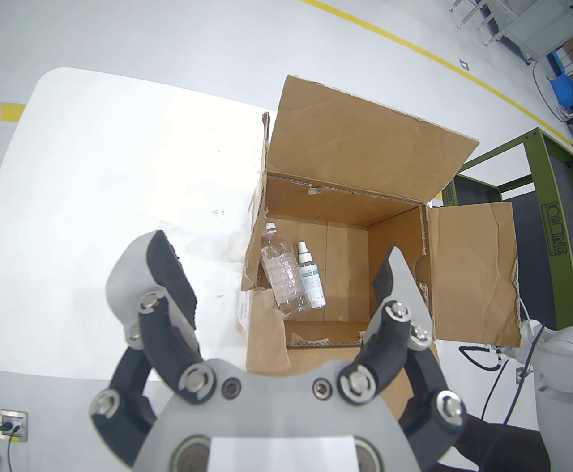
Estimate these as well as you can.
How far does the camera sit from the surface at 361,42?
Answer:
Roughly 162.1 centimetres.
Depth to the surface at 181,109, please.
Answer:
45.6 centimetres, roughly.
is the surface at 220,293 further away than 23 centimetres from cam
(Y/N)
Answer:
Y
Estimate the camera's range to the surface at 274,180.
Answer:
About 32.2 centimetres from the camera.
